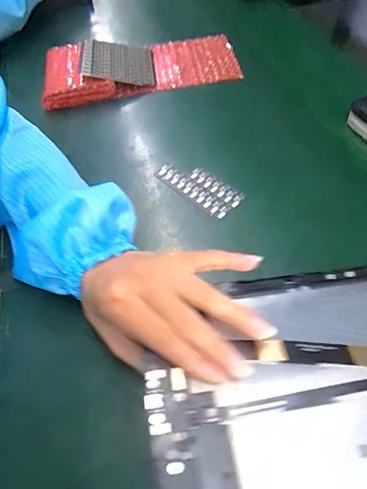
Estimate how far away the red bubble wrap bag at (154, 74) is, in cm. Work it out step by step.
Edges: (44, 80), (233, 49)
Physical size ≈ 27.5 cm
Apparent size = √((233 − 44)² + (80 − 49)²) = 192 px
Focal length ≈ 370 px
Depth = focal length × physical size ÷ apparent size = 370 × 27.5 ÷ 192 = 53.0 cm
